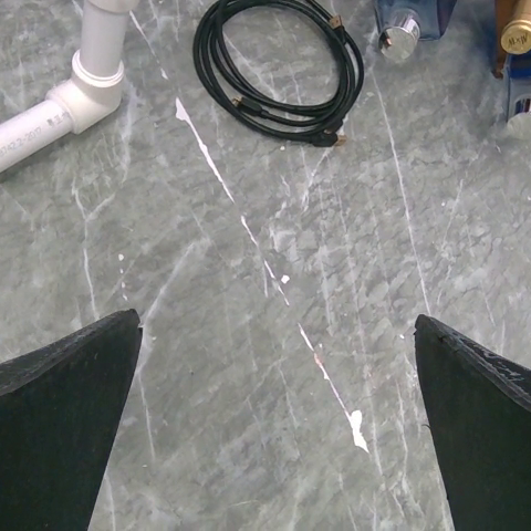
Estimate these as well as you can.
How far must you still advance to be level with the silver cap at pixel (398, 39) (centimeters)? 35.1cm.
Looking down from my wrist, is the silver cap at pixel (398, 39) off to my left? No.
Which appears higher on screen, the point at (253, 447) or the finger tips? The finger tips.
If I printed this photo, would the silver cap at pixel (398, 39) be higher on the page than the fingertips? Yes.
